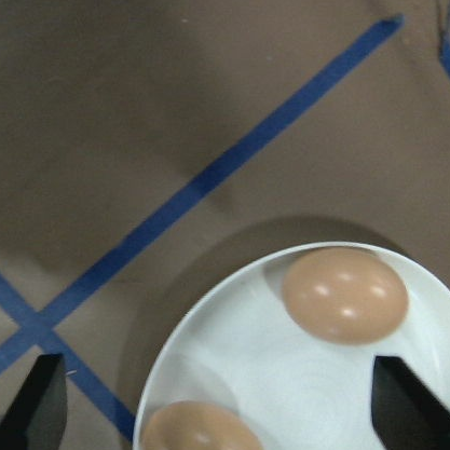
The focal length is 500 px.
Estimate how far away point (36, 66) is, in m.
0.21
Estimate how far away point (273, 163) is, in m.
0.24
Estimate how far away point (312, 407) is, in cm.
25.3
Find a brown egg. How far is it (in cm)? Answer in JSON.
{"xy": [343, 296], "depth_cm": 21.7}
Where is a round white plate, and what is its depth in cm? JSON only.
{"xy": [239, 355], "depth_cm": 24.1}
